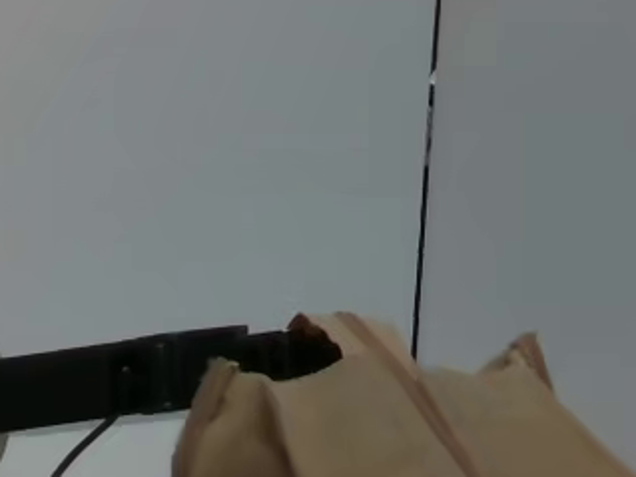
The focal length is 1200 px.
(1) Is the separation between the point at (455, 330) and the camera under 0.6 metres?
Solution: no
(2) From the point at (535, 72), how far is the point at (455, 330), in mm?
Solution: My estimate is 212 millimetres.
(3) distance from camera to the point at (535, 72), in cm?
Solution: About 80.7 centimetres.
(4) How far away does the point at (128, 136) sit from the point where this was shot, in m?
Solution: Depth: 0.835 metres.
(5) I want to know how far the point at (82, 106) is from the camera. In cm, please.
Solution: The point at (82, 106) sits about 81.8 centimetres away.
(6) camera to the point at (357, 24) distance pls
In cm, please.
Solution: It's about 87.7 centimetres away.
